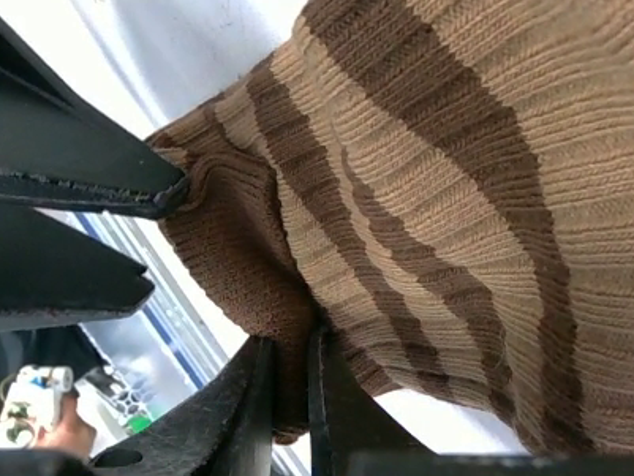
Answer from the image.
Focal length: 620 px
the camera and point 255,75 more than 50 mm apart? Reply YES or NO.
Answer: YES
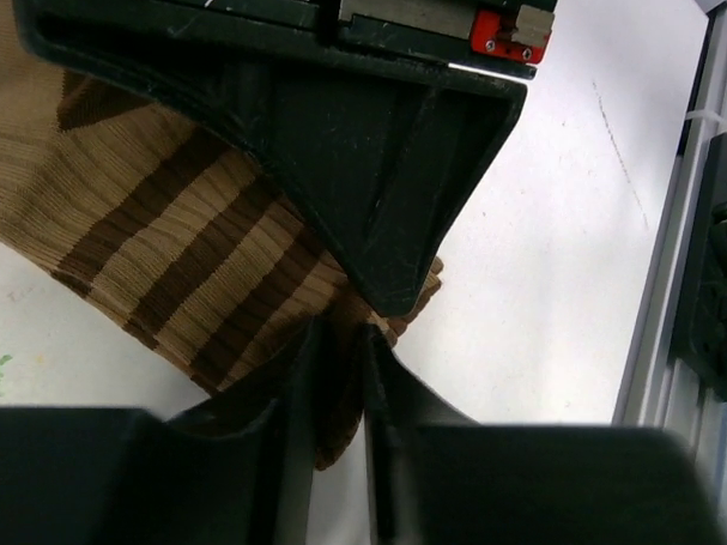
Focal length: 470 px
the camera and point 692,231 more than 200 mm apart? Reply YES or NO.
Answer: YES
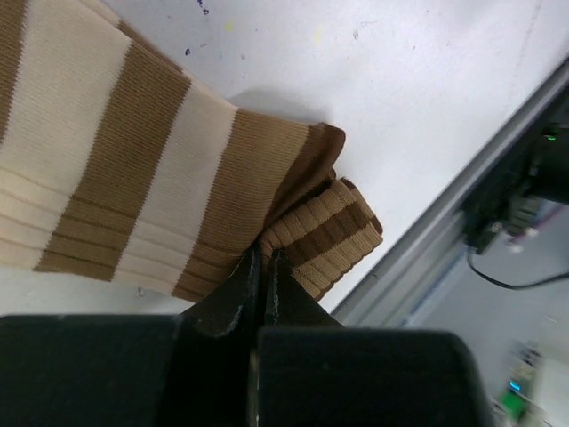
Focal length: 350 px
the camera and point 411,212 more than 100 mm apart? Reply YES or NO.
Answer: YES
